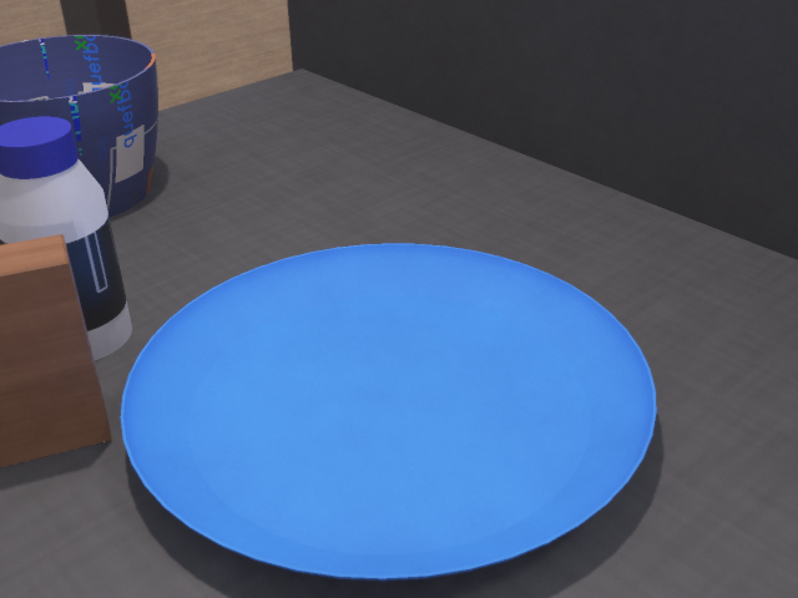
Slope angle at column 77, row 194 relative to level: 65 deg
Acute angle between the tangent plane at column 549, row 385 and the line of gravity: 90 deg
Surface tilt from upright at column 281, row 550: 62 deg
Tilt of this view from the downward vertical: 57 deg
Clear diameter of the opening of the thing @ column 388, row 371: 19 cm
